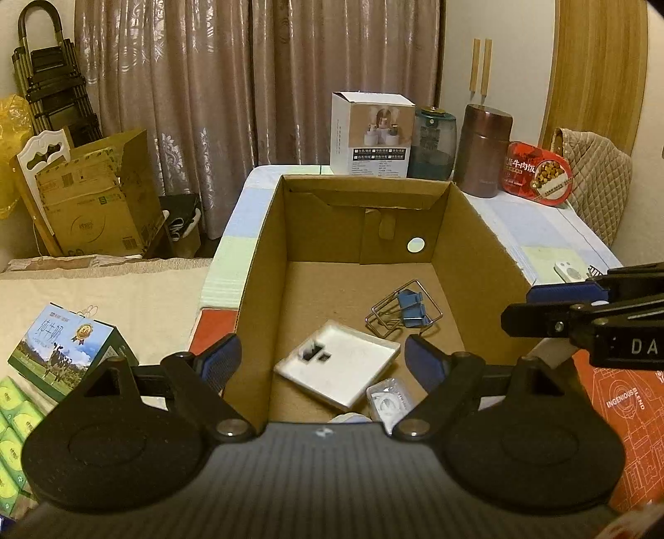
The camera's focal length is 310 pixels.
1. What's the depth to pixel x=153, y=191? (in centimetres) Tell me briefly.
Depth: 106.0 cm.
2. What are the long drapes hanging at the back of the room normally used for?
They are normally used to cover a window and block light or give privacy.
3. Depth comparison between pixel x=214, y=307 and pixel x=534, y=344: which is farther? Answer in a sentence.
Pixel x=214, y=307 is more distant.
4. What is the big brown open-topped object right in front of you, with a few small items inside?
A cardboard box
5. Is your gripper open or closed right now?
The gripper is open, with a wide gap between its two fingers.
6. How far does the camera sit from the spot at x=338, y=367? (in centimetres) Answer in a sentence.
The camera is 28.7 cm from the spot at x=338, y=367.
